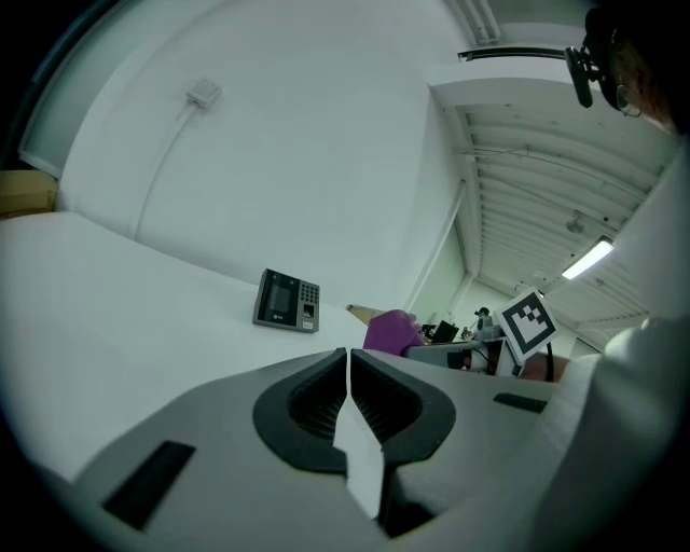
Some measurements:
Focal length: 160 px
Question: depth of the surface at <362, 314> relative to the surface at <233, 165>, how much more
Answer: Along the optical axis, the surface at <362, 314> lies beyond the surface at <233, 165> by 0.792 m.

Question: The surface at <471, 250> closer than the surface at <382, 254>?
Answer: no

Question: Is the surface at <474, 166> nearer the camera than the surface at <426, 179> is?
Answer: no

